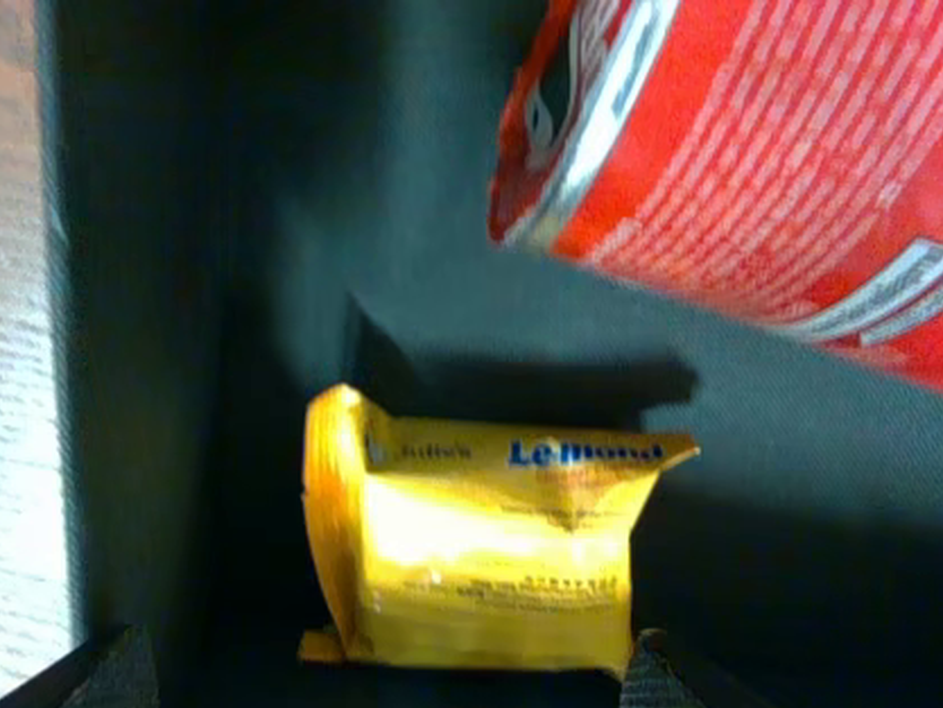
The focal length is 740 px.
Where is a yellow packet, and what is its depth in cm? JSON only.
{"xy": [471, 516], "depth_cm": 13.8}
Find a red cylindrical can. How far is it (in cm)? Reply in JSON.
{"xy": [812, 161], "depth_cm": 7.8}
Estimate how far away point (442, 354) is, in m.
0.156
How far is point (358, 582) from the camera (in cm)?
14.4
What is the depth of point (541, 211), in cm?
8.9
